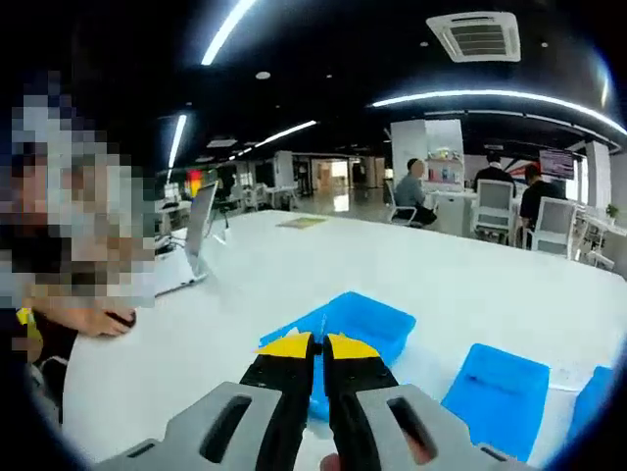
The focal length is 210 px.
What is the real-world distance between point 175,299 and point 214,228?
772 millimetres

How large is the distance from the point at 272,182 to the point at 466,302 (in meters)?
5.048

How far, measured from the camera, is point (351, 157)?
4.460 m

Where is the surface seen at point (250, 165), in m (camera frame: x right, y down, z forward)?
(-1.778, -1.877, 5.008)

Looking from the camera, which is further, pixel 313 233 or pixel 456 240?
pixel 313 233

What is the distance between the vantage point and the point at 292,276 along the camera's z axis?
49.4 cm

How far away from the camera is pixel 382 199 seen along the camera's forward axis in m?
4.374

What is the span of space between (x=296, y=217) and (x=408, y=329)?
1039 millimetres

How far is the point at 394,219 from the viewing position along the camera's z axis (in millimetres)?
2613

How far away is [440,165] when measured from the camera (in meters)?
3.050

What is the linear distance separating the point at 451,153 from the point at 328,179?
9.088 feet

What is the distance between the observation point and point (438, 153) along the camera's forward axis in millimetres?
3039

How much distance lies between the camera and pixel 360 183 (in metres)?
4.591

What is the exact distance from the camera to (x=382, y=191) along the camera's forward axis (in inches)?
173.32

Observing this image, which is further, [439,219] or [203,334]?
[439,219]

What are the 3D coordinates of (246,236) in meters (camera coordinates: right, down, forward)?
(-0.309, 0.000, 0.856)

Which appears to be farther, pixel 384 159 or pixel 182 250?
pixel 384 159

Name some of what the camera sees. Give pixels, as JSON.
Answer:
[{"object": "open laptop", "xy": [191, 245]}]
